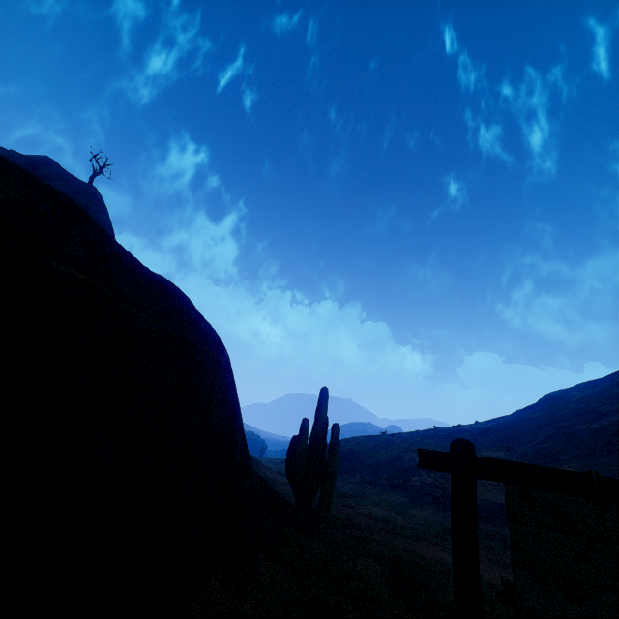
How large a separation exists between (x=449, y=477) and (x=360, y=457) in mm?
10838

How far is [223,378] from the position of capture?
754 centimetres

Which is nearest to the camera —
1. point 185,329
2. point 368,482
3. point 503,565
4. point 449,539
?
point 185,329

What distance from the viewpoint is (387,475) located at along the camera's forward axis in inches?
1045

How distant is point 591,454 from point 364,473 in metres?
16.7

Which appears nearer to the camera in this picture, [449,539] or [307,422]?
[307,422]

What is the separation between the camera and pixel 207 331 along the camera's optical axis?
8.22 meters

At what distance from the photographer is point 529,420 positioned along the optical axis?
3366cm

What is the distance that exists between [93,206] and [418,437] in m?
41.2

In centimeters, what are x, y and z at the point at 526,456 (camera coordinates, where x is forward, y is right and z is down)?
(2331, 1636, 1111)

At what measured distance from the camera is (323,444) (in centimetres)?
1045

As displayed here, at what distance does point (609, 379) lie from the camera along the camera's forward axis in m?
38.0

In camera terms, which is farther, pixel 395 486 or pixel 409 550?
pixel 395 486

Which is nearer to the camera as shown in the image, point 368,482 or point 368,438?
point 368,482

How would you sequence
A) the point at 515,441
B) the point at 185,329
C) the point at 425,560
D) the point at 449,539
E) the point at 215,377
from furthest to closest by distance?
the point at 515,441, the point at 449,539, the point at 425,560, the point at 185,329, the point at 215,377

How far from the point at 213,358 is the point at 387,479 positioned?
24.0 meters

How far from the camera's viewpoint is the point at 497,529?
14.4 meters

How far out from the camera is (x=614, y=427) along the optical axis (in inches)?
802

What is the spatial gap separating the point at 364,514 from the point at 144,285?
13649 millimetres

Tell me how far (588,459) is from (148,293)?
84.6ft

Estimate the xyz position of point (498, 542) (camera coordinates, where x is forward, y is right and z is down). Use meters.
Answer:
(12.59, 7.69, 9.46)

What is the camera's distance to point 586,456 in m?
19.4

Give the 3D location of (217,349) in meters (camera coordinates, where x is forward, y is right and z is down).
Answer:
(7.93, -2.37, 1.03)
